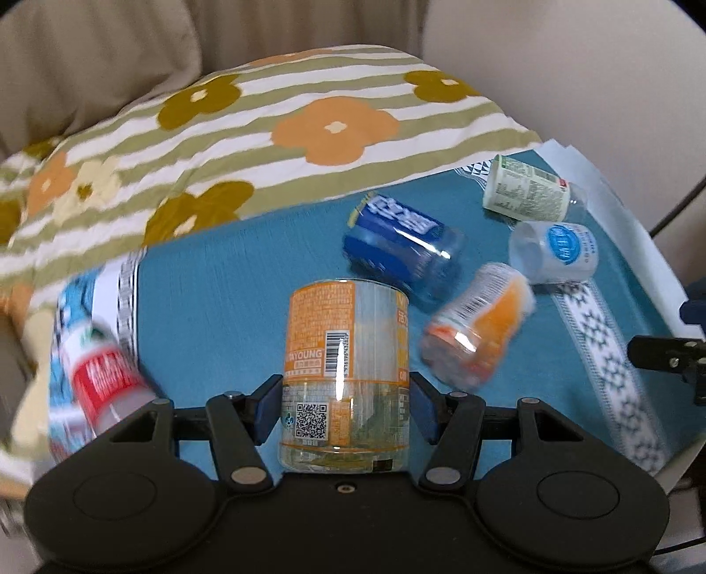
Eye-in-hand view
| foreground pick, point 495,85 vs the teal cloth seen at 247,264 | the teal cloth seen at 247,264 |
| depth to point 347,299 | 131 millimeters |
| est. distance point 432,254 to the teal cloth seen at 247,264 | 168 millimeters |
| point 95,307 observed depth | 276 millimeters |
